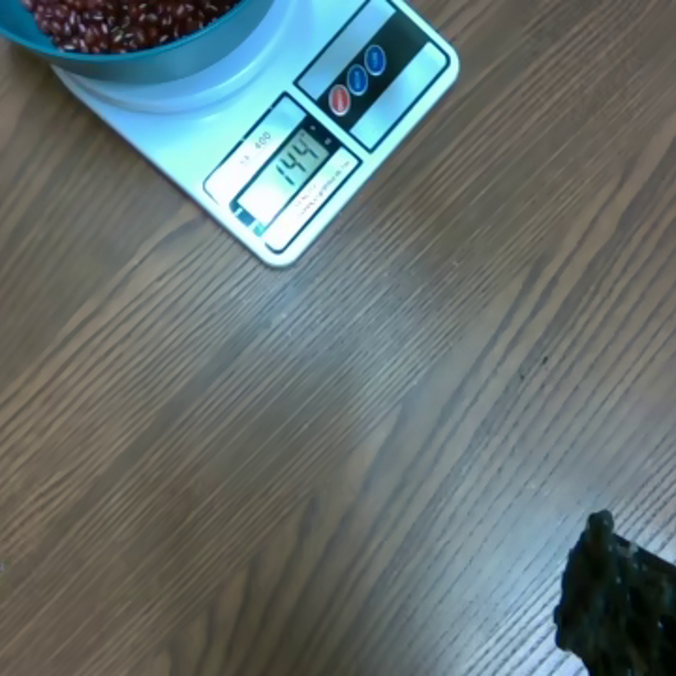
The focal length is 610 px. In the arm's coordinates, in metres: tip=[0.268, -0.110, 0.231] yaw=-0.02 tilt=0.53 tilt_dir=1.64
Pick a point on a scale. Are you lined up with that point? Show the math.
Scale: pixel (395, 76)
Going straight down, the gripper lands at: (304, 432)
Gap right in the image ≈ 0.048 m
Gap up in the image ≈ 0.189 m
Image right, in the arm's axes = (cos(yaw), sin(yaw)) = (cos(-0.02), sin(-0.02)) = (1.000, -0.020)
Image up, in the arm's axes = (-sin(yaw), cos(yaw)) = (0.020, 1.000)
Move = gap right × image right + gap up × image up = 0.048 × (1.000, -0.020) + 0.189 × (0.020, 1.000) = (0.052, 0.188) m
Target = tip + move = (0.268, -0.110) + (0.052, 0.188) = (0.320, 0.078) m
Distance to move = √(0.052² + 0.188²) = 0.195 m
Lined up (within 0.02 m)? 0.195 ≥ 0.02, so no
